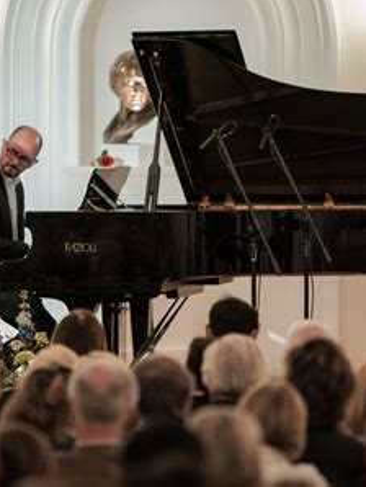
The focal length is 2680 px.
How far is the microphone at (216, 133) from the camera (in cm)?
1200.9
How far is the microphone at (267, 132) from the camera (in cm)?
1166.4
